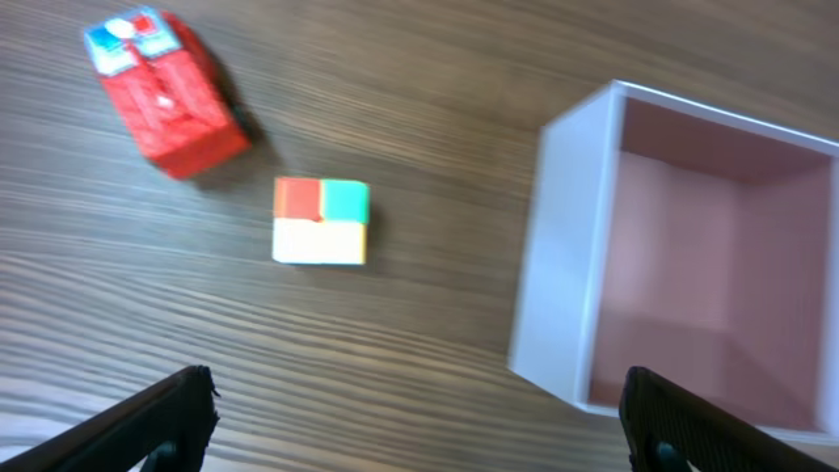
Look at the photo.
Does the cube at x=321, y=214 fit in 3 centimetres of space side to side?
No
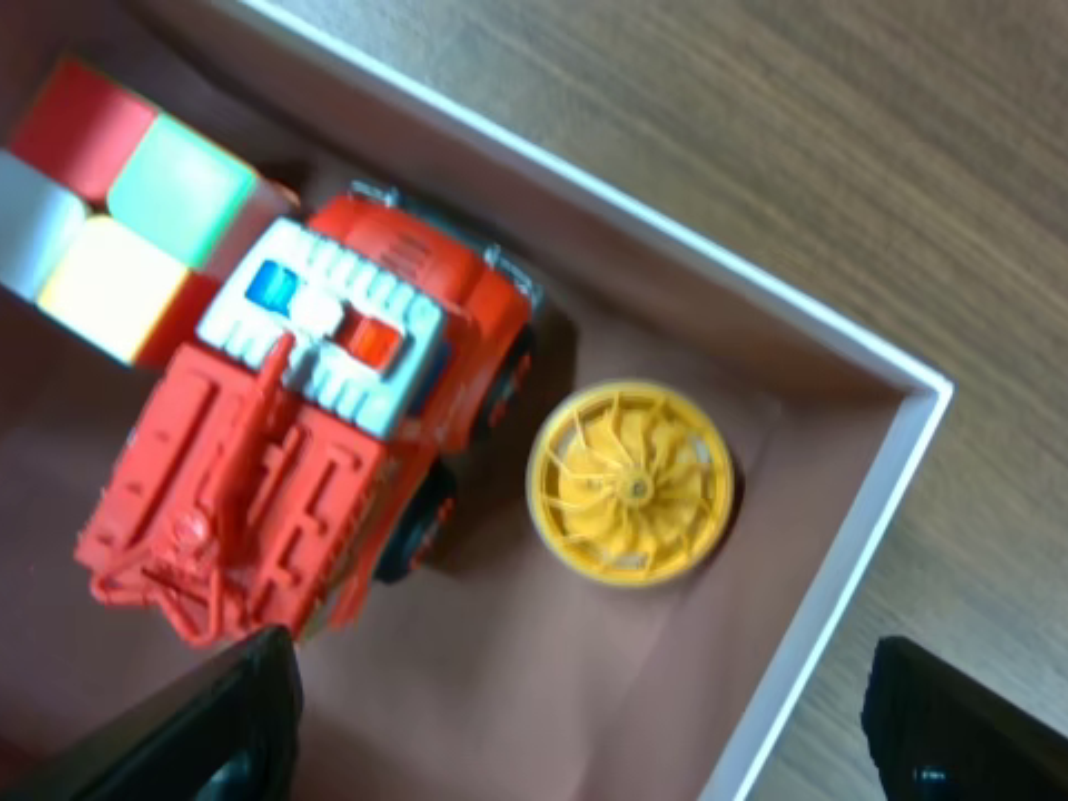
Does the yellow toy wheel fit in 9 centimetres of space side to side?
Yes
